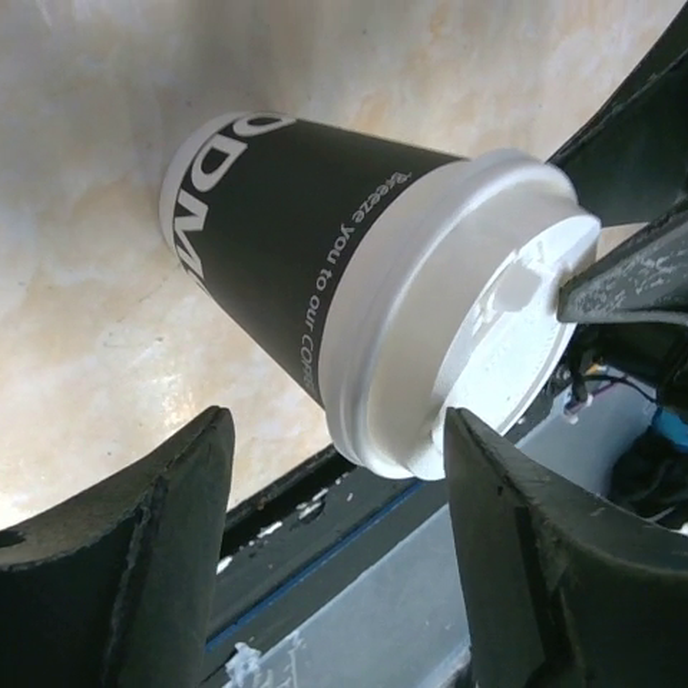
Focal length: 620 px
How far do the fingertips need to slide left or right to match up with the white lid at (446, 337) (centimetres)? Digits only. Positive means left.
Answer:
-2.2
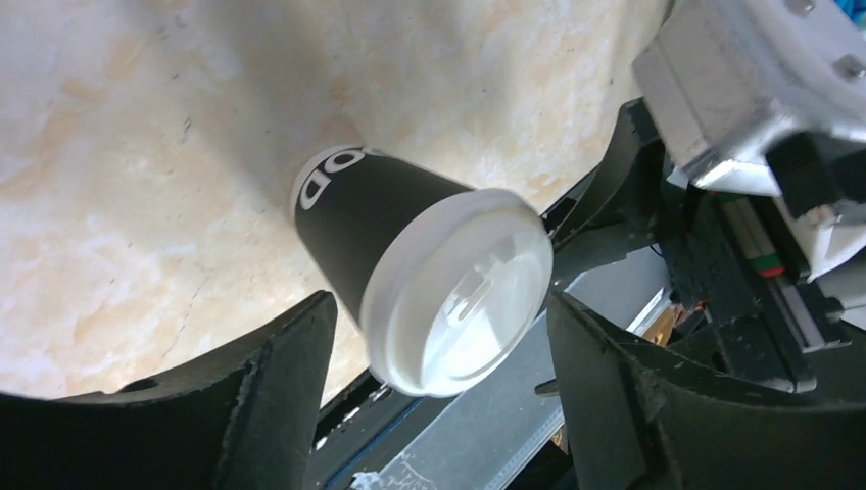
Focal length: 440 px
How far do the fingertips need to slide left or right to match up with the white lid at (455, 291) (centimetres)? Digits only. Count left as positive.
Answer:
-0.6
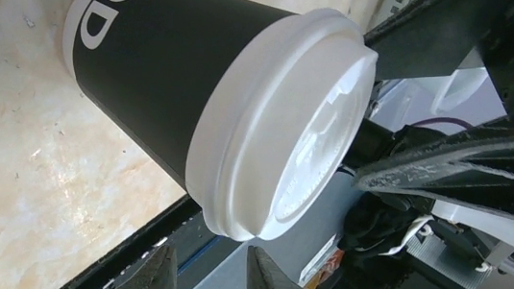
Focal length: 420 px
How far do the fingertips need to slide left or right to match up with the white lid at (283, 110) (centimetres)? Digits only. Use signs: + is left.
Answer:
-2.0
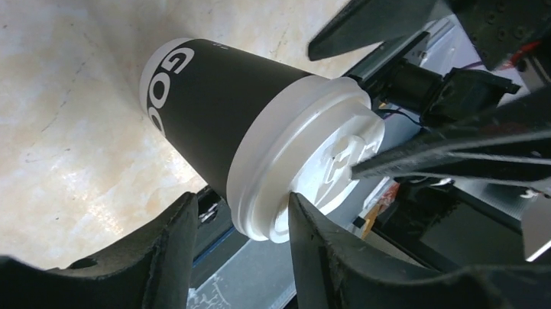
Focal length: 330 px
How far do the fingertips need to slide left or right to match up with the white lid at (316, 131) (centimetres)? Digits only. Use signs: + is left.
Answer:
-2.9
